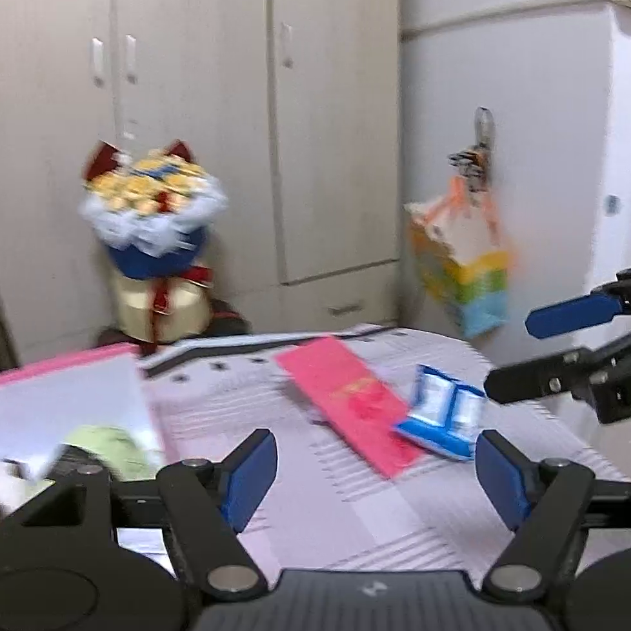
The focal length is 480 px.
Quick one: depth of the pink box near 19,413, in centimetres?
38.6
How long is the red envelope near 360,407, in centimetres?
17.6
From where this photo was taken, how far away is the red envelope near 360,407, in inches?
19.3
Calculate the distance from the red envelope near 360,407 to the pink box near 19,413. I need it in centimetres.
35.9
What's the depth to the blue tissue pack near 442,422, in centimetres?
47.0
